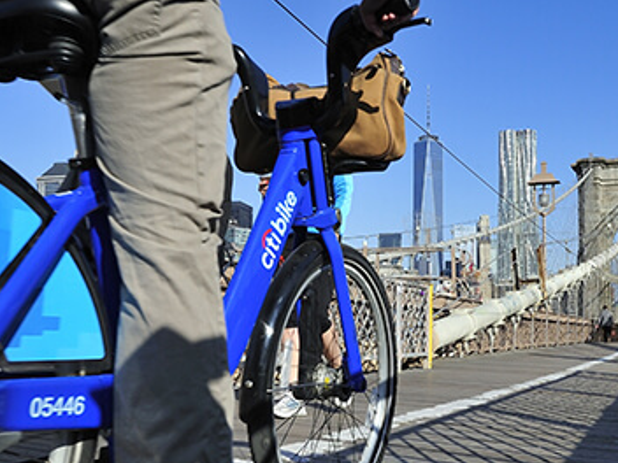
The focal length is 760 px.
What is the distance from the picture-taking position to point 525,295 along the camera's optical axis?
1644 cm

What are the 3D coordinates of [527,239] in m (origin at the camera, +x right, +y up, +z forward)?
(12.62, -0.47, 44.04)

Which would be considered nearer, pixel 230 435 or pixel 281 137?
pixel 230 435

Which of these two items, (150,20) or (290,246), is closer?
(150,20)

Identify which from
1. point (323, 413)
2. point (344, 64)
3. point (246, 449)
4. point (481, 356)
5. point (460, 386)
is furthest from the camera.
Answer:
point (481, 356)

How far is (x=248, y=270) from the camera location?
1.31 metres

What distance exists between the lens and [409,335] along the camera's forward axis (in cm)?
828

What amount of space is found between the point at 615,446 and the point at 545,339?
16.6 metres

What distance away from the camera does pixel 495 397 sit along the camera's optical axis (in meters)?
4.61

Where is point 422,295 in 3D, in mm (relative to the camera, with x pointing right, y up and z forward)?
(1361, -774, 9123)

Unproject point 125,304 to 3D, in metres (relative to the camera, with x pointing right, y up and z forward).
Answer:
(-0.24, -0.09, 0.97)

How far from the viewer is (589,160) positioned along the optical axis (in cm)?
4493

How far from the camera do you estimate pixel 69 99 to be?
103 cm

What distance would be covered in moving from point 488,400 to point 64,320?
12.4 feet

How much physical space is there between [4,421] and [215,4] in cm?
62

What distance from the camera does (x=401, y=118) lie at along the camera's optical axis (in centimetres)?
170

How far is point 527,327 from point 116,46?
1687 centimetres

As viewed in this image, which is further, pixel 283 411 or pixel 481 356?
pixel 481 356

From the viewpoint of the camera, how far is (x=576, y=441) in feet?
9.72

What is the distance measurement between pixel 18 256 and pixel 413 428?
7.98ft

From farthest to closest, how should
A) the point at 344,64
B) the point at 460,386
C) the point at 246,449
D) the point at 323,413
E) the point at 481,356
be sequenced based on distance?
1. the point at 481,356
2. the point at 460,386
3. the point at 246,449
4. the point at 323,413
5. the point at 344,64

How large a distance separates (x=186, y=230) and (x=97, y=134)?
17cm

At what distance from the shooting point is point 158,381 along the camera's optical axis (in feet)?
3.05
